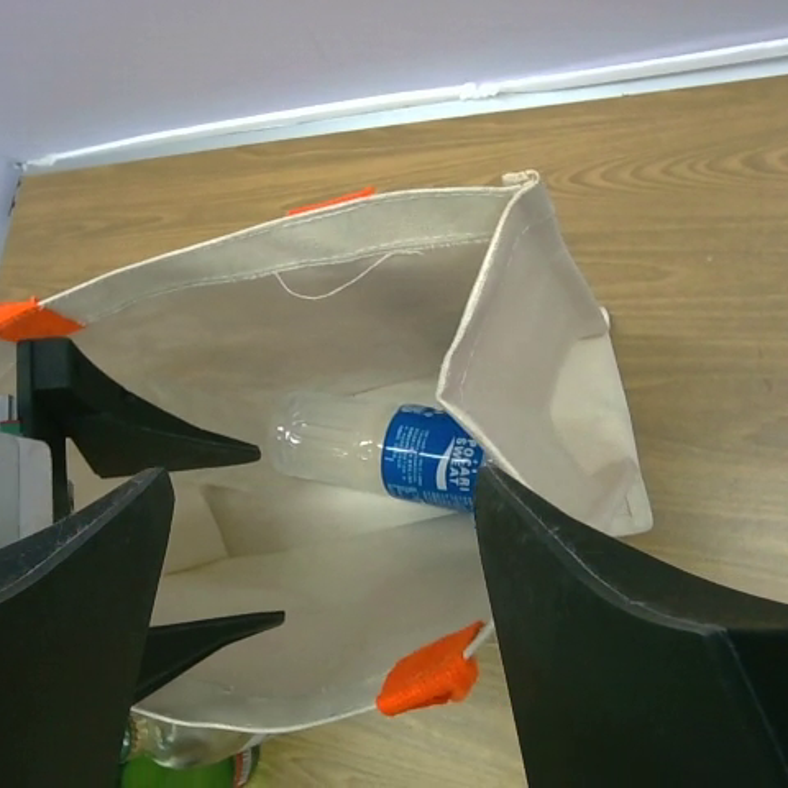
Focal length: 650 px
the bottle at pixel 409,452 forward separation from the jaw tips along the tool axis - 16 centimeters.
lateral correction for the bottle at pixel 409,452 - 5 centimeters right.
